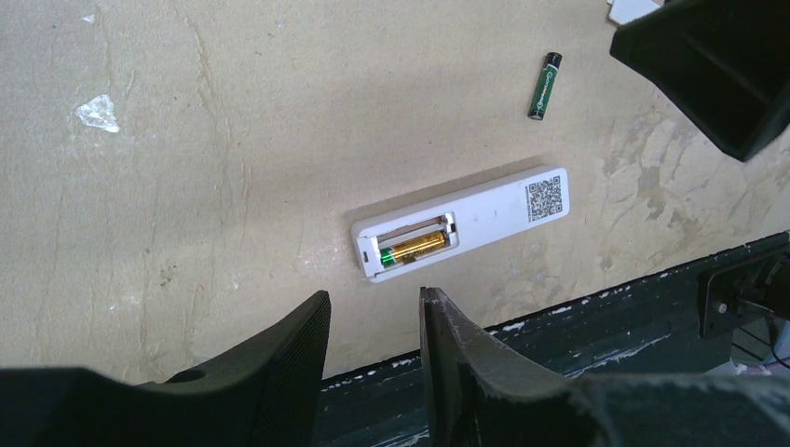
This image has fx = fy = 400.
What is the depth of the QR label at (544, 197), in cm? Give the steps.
Actual size ≈ 2.4 cm
Opposite edges: (543, 181), (546, 216)
Size in pixels = √((546 - 543)² + (216 - 181)²) = 35 px
Distance = focal length × actual size / size in pixels = 400 × 2.4 / 35 = 27.4 cm
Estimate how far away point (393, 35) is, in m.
0.228
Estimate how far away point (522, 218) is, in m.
0.263
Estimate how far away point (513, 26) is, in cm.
25.2
